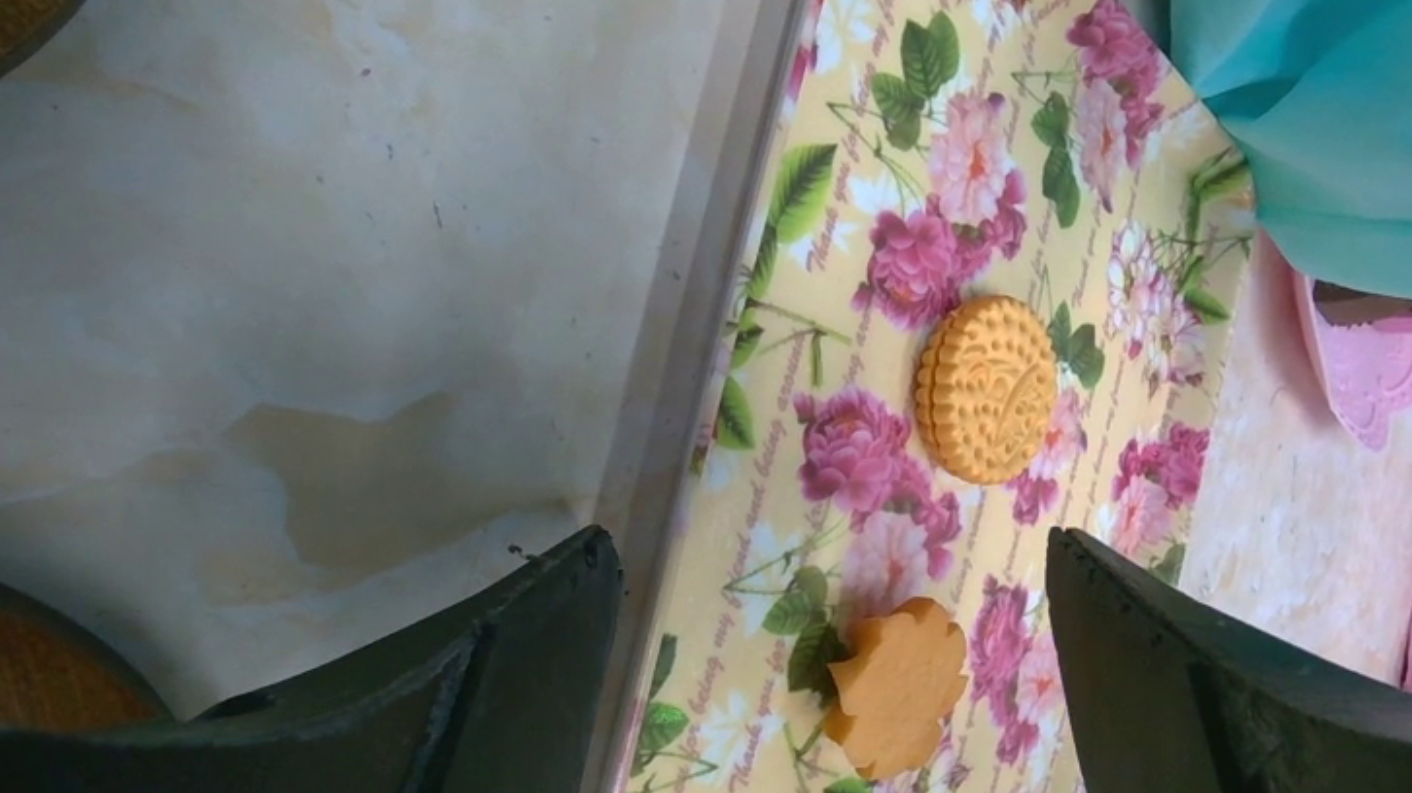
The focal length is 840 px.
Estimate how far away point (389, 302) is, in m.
0.131
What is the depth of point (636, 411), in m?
0.163
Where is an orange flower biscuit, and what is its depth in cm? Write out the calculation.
Pixel: (899, 681)
Edges: (854, 767), (932, 602)
Apparent size = sqrt((932 - 854)**2 + (767 - 602)**2) = 183 px
Real size ~ 4.2 cm
Depth = focal length * real size / apparent size = 840 * 4.2 / 183 = 19.3 cm
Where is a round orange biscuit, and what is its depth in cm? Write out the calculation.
Pixel: (985, 379)
Edges: (986, 298), (986, 482)
Apparent size = 482 - 298 = 184 px
Real size ~ 4.7 cm
Depth = focal length * real size / apparent size = 840 * 4.7 / 184 = 21.5 cm
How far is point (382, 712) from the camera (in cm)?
7.2
